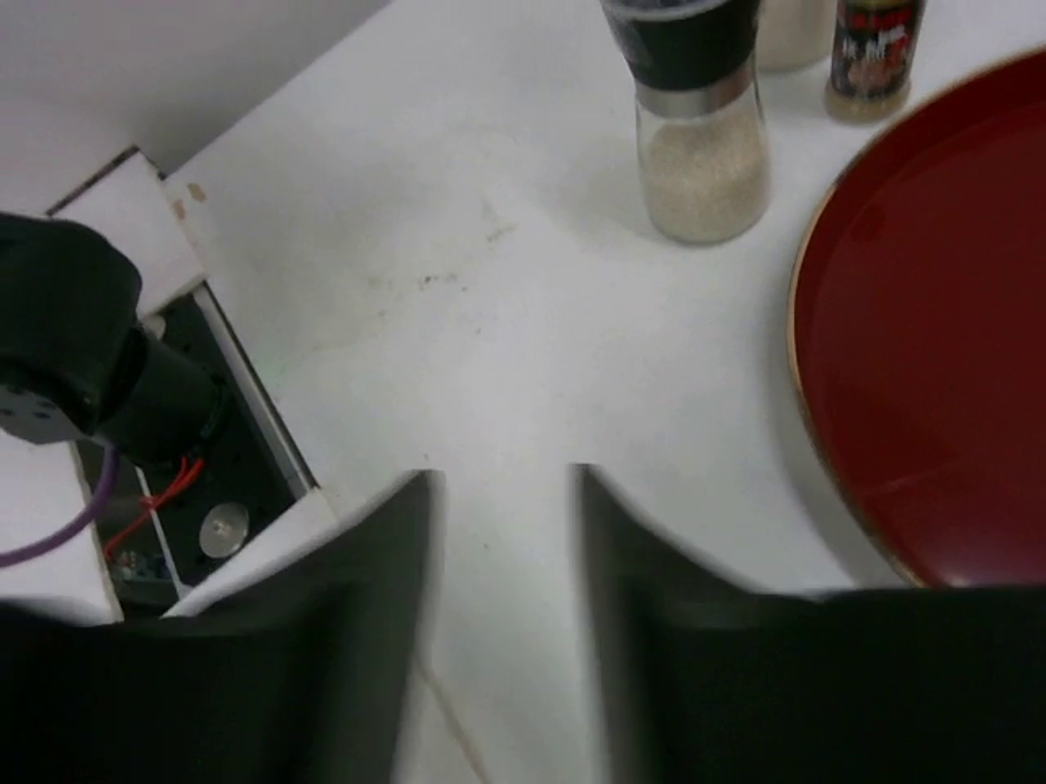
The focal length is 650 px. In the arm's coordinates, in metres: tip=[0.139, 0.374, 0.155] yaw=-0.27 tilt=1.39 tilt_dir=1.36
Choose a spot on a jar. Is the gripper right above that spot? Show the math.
Jar: at (688, 49)
Spot straight below the gripper: (618, 599)
Error right in the image ≈ 0.062 m
Error up in the image ≈ 0.169 m
Image right, in the arm's axes = (cos(yaw), sin(yaw)) = (cos(-0.27), sin(-0.27)) = (0.964, -0.267)
Image up, in the arm's axes = (-sin(yaw), cos(yaw)) = (0.267, 0.964)
Move = error right × image right + error up × image up = 0.062 × (0.964, -0.267) + 0.169 × (0.267, 0.964) = (0.105, 0.146) m
Goal = tip + move = (0.139, 0.374) + (0.105, 0.146) = (0.244, 0.520) m
Length of the move = √(0.105² + 0.146²) = 0.180 m
Lined up (within 0.02 m)? 0.180 ≥ 0.02, so no
